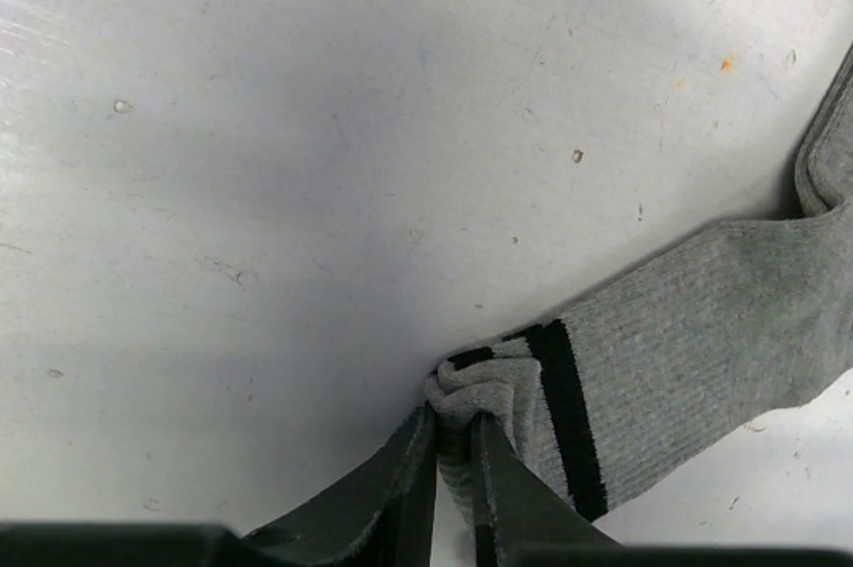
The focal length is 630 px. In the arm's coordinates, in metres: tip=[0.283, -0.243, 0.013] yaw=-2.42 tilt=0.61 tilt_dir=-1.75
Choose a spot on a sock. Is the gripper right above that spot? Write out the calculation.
Sock: pixel (739, 324)
Spot straight below the gripper: (451, 420)
Gap right in the image ≈ 0.090 m
Gap up in the image ≈ 0.006 m
Image right, in the arm's axes = (cos(yaw), sin(yaw)) = (cos(-2.42), sin(-2.42)) = (-0.751, -0.661)
Image up, in the arm's axes = (-sin(yaw), cos(yaw)) = (0.661, -0.751)
Move = gap right * image right + gap up * image up = 0.090 * (-0.751, -0.661) + 0.006 * (0.661, -0.751) = (-0.064, -0.064) m
Goal = tip + move = (0.283, -0.243) + (-0.064, -0.064) = (0.219, -0.307) m
Length of the move = sqrt((-0.064)^2 + (-0.064)^2) = 0.091 m
Lined up (within 0.02 m)? 0.091 >= 0.02, so no
